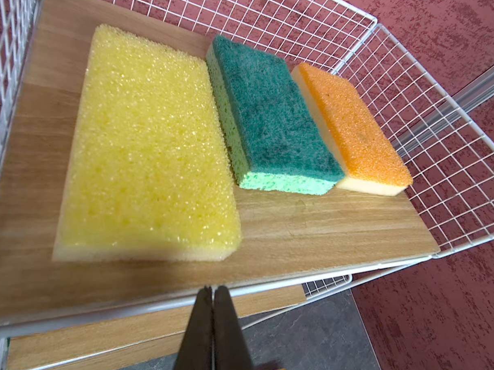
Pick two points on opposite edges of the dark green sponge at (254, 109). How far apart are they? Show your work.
True span ≈ 12.1 cm
Edge pixels: (215, 37), (298, 192)
Span in pixels = √((298 - 215)² + (192 - 37)²) = 176 px
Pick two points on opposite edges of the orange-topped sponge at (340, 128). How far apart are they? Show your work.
True span ≈ 12.4 cm
Edge pixels: (298, 64), (383, 194)
Span in pixels = √((383 - 298)² + (194 - 64)²) = 155 px
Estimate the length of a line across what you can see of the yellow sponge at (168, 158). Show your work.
True span ≈ 6.7 cm
Edge pixels: (72, 141), (229, 169)
Span in pixels = √((229 - 72)² + (169 - 141)²) = 159 px
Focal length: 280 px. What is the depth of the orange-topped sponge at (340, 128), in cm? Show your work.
Distance from the camera = focal length · true span / span in pixels = 280 · 12.4 / 155 = 22.4 cm
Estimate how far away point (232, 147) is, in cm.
16.6
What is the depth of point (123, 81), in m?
0.132
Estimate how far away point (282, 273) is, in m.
0.137
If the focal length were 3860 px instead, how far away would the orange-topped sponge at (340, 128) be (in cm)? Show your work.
Distance from the camera = focal length · true span / span in pixels = 3860 · 12.4 / 155 = 308.8 cm
